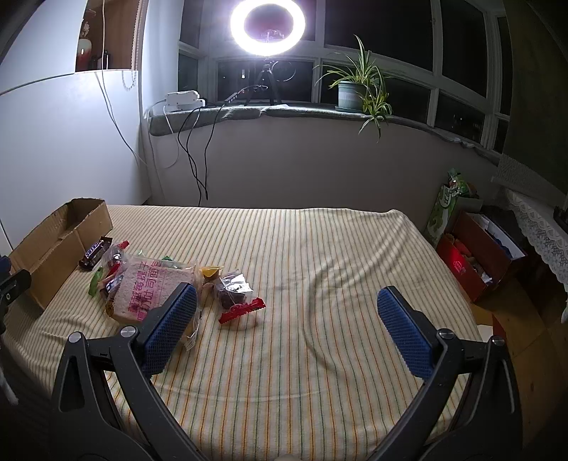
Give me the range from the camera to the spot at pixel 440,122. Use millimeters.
1197 millimeters.
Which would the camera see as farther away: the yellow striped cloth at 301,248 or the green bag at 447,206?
The green bag.
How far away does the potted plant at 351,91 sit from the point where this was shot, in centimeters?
61.2 centimeters.
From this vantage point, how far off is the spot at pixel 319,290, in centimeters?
26.5 centimeters.
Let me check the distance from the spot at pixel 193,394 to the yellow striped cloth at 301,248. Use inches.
10.1 inches.
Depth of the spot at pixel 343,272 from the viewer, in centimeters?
29.4 centimeters.
